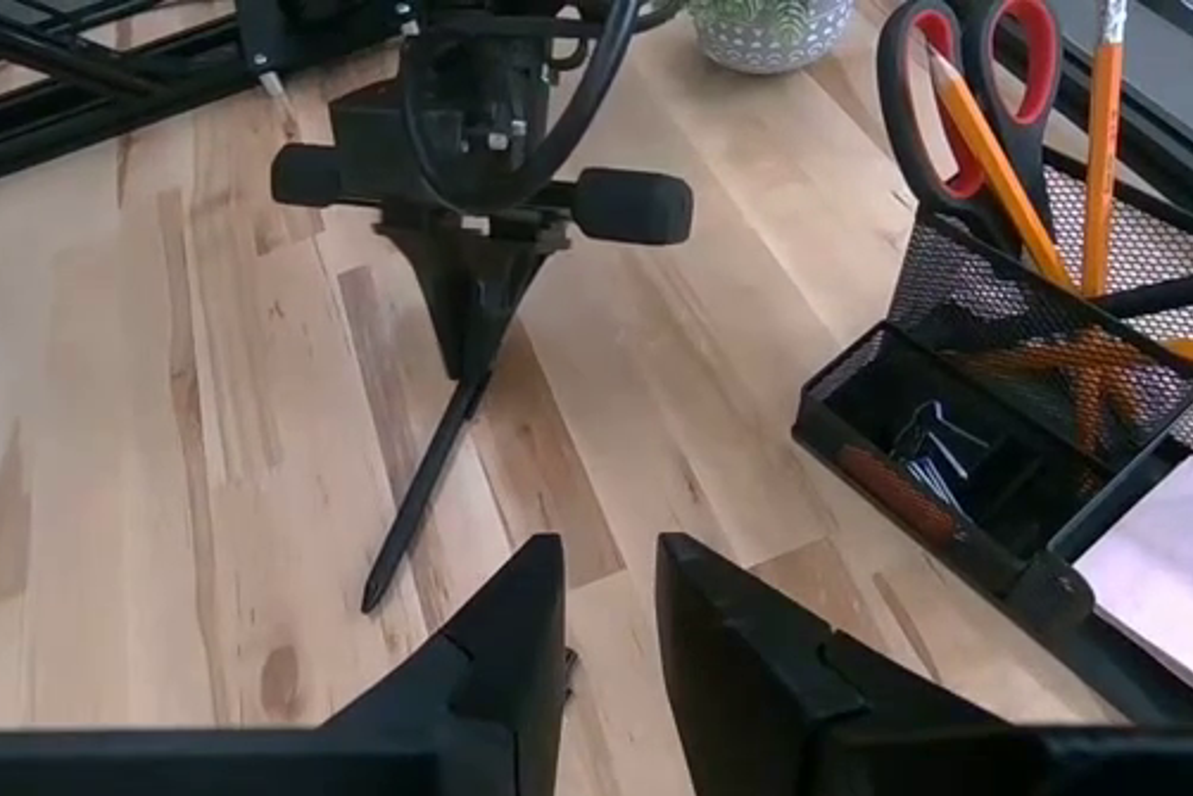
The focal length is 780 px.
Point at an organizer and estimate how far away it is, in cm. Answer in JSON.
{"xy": [1063, 474], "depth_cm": 27.8}
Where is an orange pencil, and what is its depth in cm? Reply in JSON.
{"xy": [1099, 146], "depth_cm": 25.1}
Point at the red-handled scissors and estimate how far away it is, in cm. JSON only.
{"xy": [937, 191], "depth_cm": 26.1}
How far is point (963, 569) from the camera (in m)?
0.29
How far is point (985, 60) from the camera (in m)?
0.26
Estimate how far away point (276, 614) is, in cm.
33.5
